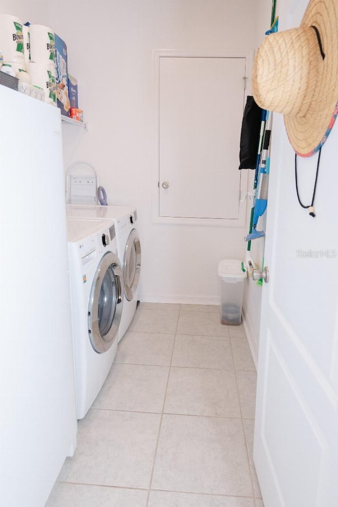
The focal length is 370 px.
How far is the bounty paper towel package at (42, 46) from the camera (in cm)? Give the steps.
Edge pixels: (41, 25), (42, 63)
Actual size: about 23.3 cm
Size in the image = sqrt((42 - 41)^2 + (63 - 25)^2) = 38 px
Depth = focal length * actual size / size in the image = 370 * 23.3 / 38 = 226.9 cm
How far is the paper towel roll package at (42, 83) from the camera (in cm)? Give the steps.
Edge pixels: (28, 64), (56, 99)
Actual size: about 27.5 cm
Size in the image = sqrt((56 - 28)^2 + (99 - 64)^2) = 45 px
Depth = focal length * actual size / size in the image = 370 * 27.5 / 45 = 226.1 cm
